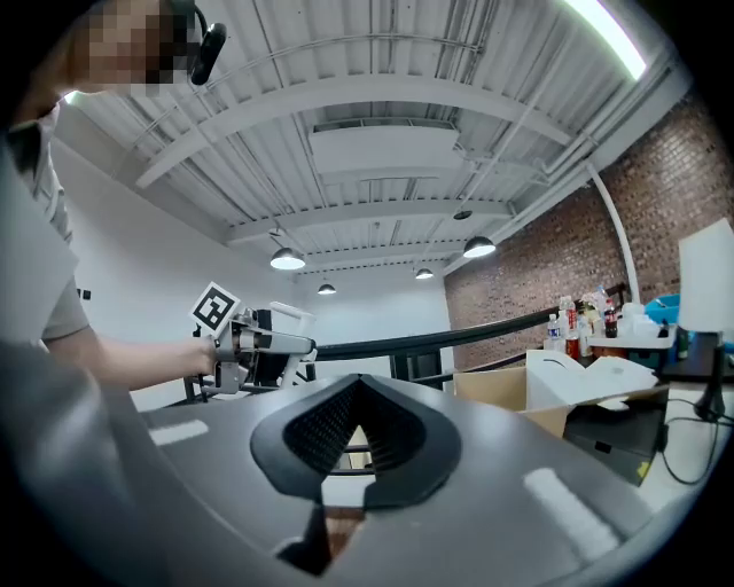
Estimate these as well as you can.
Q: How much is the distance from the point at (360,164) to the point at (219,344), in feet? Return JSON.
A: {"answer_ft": 6.6}
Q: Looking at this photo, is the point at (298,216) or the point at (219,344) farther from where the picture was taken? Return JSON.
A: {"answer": "point at (298,216)"}
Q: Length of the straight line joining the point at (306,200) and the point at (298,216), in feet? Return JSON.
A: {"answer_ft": 1.2}
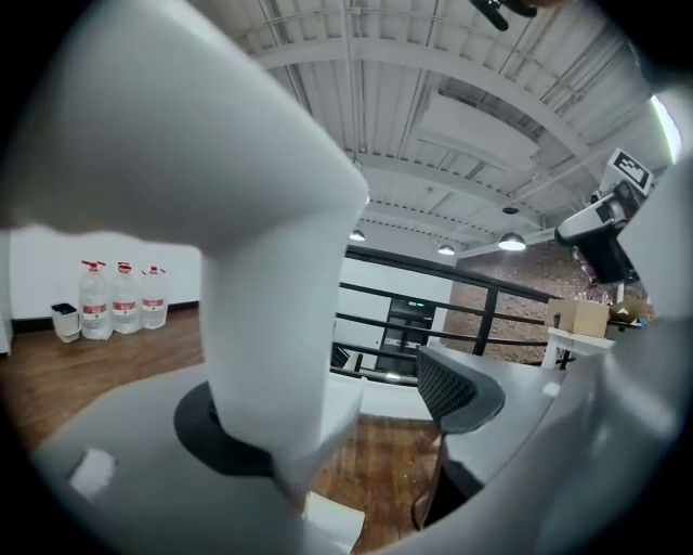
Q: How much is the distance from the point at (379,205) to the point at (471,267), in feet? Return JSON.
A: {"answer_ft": 12.9}
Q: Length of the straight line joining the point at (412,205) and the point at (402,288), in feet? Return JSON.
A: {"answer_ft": 8.6}
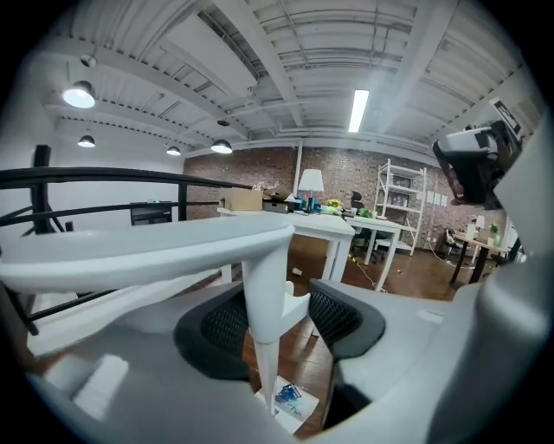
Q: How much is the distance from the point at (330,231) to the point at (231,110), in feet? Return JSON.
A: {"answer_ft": 12.5}
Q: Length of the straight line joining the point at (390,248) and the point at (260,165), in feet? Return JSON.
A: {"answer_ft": 12.9}
